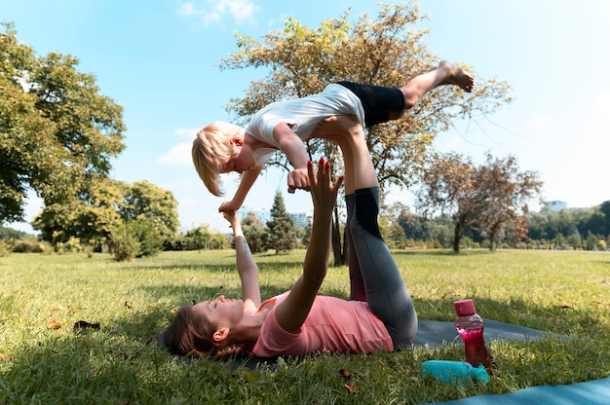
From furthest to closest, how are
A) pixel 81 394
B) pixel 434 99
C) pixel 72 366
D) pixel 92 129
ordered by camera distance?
pixel 92 129 → pixel 434 99 → pixel 72 366 → pixel 81 394

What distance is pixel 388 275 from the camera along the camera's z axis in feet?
7.04

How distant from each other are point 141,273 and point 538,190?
22.6 metres

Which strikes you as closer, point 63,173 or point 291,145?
point 291,145

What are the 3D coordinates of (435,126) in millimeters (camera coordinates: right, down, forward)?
(3876, -2279, 11641)

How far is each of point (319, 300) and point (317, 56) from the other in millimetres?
9776

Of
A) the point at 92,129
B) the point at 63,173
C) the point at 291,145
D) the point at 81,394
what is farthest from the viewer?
the point at 92,129

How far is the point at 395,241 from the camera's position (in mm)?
32281

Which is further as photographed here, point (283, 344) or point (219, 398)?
point (283, 344)

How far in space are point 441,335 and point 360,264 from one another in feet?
3.41

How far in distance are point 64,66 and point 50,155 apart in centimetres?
728

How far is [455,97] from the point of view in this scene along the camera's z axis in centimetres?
1151

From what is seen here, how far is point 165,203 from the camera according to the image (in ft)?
135

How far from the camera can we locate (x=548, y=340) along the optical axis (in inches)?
100

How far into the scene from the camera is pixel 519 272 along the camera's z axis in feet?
31.8

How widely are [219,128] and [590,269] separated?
11.9 m

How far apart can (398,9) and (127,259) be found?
458 inches

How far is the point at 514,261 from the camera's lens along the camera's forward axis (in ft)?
48.6

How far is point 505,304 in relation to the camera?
4.59 metres

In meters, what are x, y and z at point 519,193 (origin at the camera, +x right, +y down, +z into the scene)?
(12.66, -0.55, 23.02)

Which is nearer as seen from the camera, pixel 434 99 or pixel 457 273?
pixel 457 273

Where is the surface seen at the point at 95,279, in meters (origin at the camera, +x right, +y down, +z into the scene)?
(-3.37, 1.24, 6.28)

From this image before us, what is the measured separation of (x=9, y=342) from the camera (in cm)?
219
